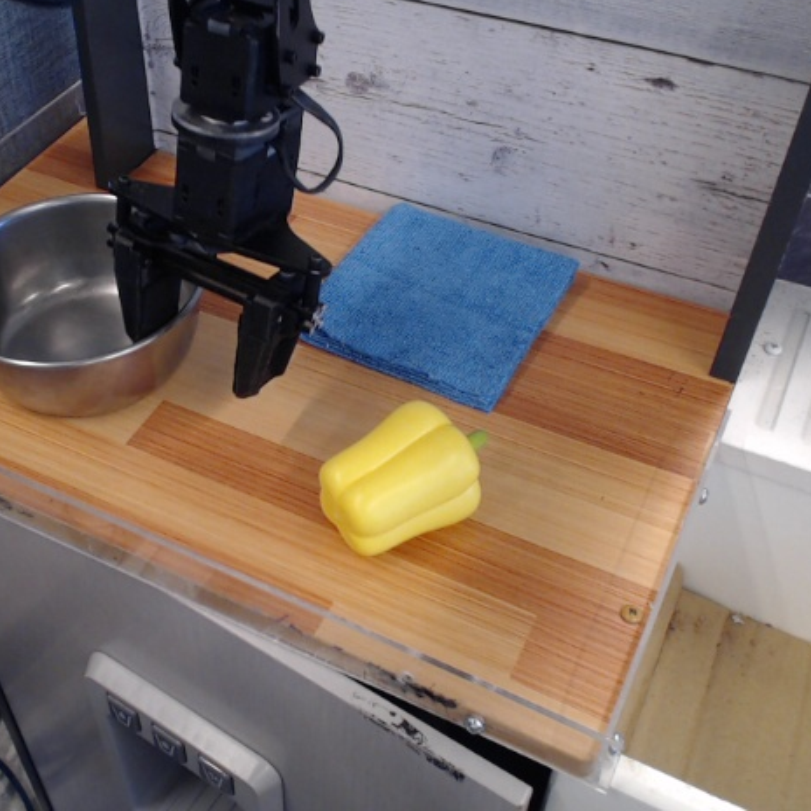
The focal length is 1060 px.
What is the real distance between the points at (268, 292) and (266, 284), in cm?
1.4
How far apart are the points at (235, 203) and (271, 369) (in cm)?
7.6
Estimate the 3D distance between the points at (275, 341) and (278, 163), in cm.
6.9
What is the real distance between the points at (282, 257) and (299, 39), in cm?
7.8
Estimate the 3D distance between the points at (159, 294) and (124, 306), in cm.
1.7
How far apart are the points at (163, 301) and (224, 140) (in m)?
0.100
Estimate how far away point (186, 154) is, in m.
0.393
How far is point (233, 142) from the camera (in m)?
0.375
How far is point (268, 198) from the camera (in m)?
0.413
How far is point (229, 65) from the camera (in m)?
0.367
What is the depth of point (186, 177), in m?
0.398
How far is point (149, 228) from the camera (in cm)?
43.2
